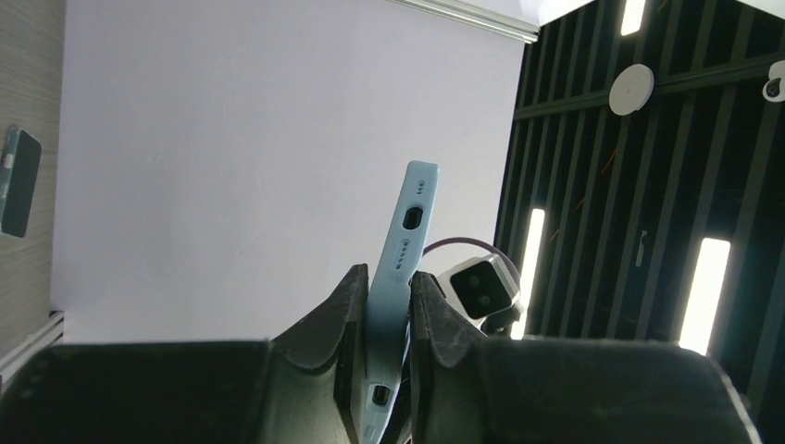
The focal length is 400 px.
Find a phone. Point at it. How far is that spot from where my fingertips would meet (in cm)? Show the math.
Where the fingertips would meet: at (383, 272), depth ≈ 14.9 cm
Phone: at (20, 161), depth ≈ 55.4 cm
Forward = object depth - fingertip depth = 55.4 - 14.9 = 40.5 cm
Right of the fingertips ≈ -51.7 cm
Down from the fingertips ≈ -10.5 cm
Distance = √(forward² + right² + down²) = √(40.5² + (-51.7)² + (-10.5)²) = 66.5 cm
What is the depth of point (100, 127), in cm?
71.8
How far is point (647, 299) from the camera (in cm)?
180.2
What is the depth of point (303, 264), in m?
0.879
